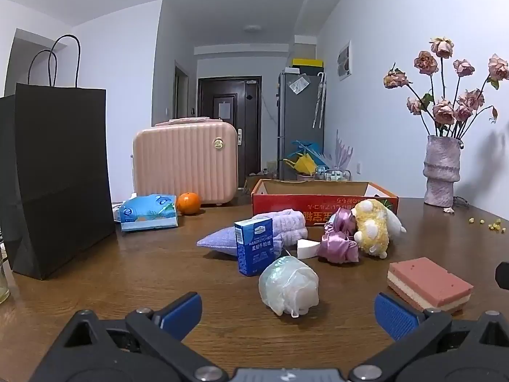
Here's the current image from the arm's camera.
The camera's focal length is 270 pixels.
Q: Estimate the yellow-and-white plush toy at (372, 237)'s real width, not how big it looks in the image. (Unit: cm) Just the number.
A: 5.1
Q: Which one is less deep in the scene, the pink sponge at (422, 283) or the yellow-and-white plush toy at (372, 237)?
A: pink sponge
